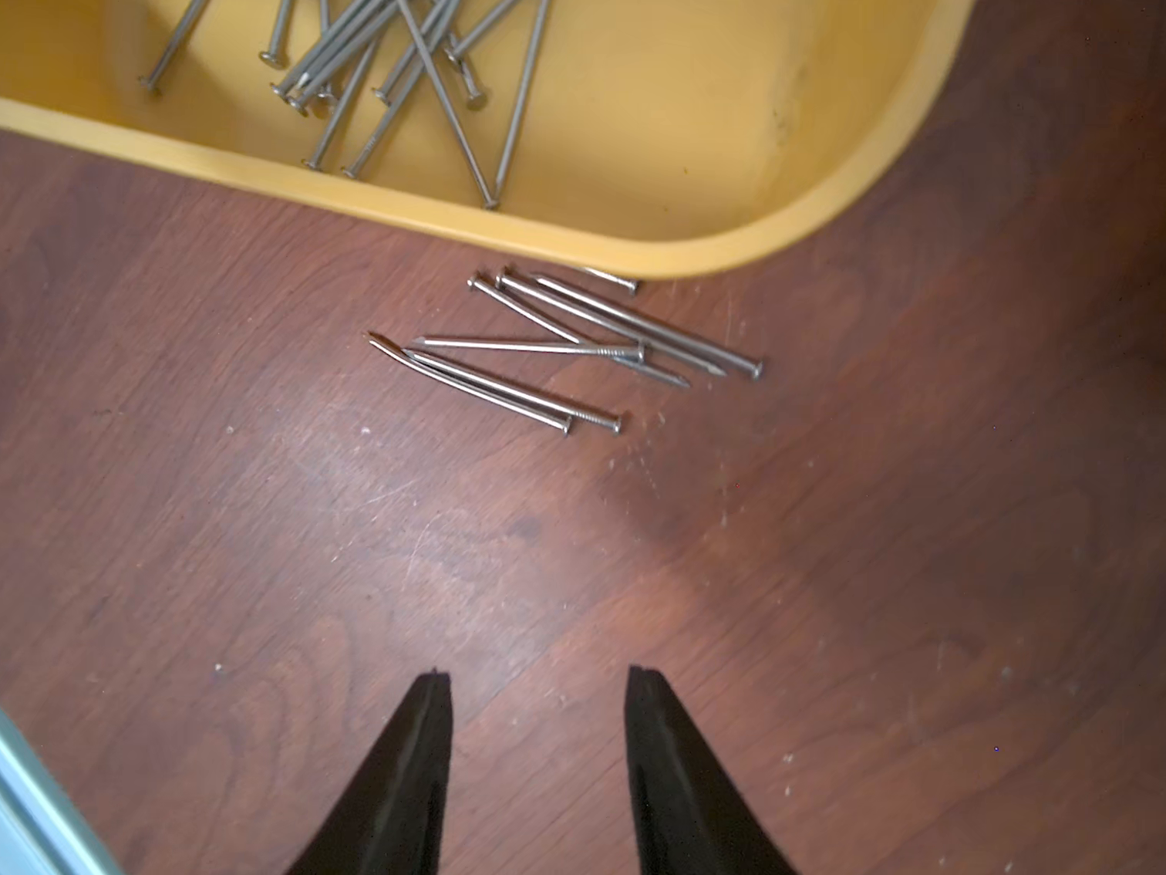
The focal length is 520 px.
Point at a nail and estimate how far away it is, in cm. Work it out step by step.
Pixel: (379, 342)
Edges: (368, 340), (569, 427)
Apparent span = √((569 − 368)² + (427 − 340)²) = 219 px
Actual span ≈ 7.2 cm
Distance = focal length × actual span ÷ apparent span = 520 × 7.2 ÷ 219 = 17.1 cm
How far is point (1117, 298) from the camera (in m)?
0.14
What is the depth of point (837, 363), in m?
0.15
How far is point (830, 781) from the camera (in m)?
0.16
